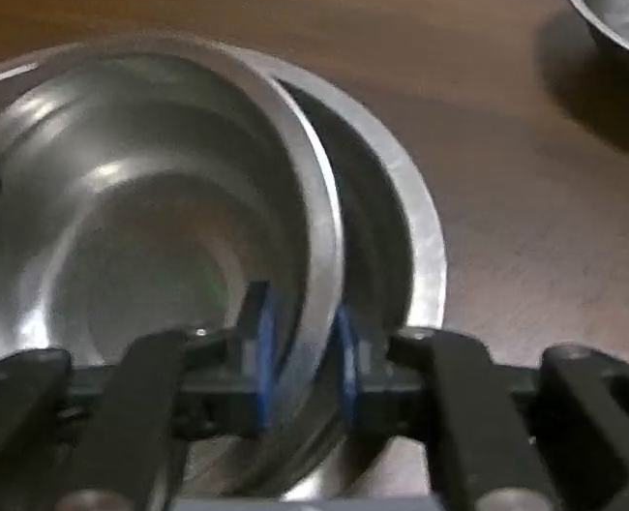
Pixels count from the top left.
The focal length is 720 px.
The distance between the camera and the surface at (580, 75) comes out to thirty centimetres.
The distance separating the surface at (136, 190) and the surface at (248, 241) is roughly four centimetres.
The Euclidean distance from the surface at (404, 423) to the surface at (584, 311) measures fifteen centimetres.
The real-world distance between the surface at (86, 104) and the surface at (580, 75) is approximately twenty-two centimetres.
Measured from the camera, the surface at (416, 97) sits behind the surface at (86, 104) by twelve centimetres.
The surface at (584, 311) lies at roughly twenty-two centimetres from the camera.
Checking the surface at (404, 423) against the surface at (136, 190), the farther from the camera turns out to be the surface at (136, 190).
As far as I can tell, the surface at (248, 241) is seventeen centimetres from the camera.
